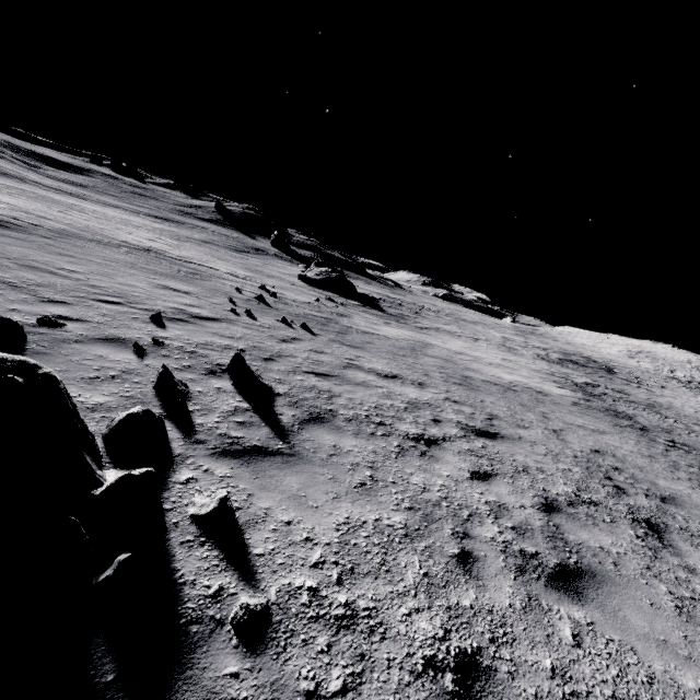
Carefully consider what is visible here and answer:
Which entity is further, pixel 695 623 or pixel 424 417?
pixel 424 417

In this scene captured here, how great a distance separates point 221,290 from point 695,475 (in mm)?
17365

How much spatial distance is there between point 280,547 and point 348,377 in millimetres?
5802

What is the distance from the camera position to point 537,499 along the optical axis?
5863 millimetres

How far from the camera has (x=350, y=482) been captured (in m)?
4.62

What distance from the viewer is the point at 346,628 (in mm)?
2721

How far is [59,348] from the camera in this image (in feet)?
18.2

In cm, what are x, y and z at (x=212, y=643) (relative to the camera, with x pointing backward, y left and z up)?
(-233, 91, -195)

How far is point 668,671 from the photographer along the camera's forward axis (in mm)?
3338

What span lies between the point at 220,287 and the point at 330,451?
40.2 ft

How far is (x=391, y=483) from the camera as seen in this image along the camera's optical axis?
490cm

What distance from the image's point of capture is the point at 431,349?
57.8 feet

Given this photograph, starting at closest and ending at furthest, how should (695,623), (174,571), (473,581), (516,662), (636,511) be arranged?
(174,571) < (516,662) < (473,581) < (695,623) < (636,511)

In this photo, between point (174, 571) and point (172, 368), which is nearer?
point (174, 571)

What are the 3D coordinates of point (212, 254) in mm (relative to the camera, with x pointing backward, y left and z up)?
(-29688, 11643, 8118)

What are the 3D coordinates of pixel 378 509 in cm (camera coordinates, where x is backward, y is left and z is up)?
(-429, -35, -195)

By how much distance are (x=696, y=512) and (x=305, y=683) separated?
31.3ft

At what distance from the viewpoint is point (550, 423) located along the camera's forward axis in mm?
10977

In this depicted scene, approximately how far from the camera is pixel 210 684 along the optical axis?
2.12m

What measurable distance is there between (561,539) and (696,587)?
1.92 meters

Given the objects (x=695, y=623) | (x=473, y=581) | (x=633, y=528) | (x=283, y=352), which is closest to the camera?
(x=473, y=581)

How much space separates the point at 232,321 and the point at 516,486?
851 cm
